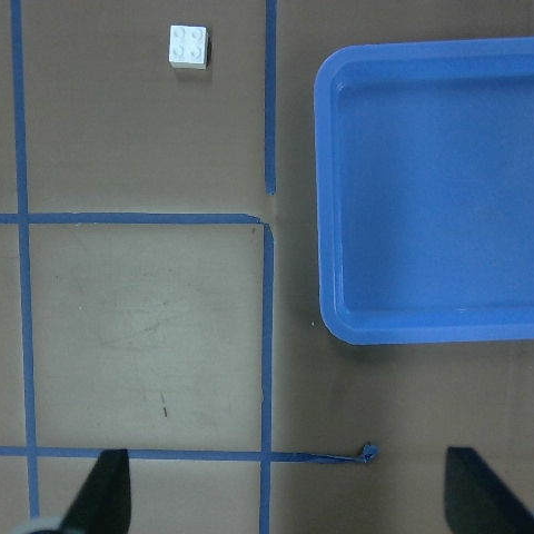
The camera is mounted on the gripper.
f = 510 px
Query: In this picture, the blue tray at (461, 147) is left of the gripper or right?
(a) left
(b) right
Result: b
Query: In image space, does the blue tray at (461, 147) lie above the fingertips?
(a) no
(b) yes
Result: b
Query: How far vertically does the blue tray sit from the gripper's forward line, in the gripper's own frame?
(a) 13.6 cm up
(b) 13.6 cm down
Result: a
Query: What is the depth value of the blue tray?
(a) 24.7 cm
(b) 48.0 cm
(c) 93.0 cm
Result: b
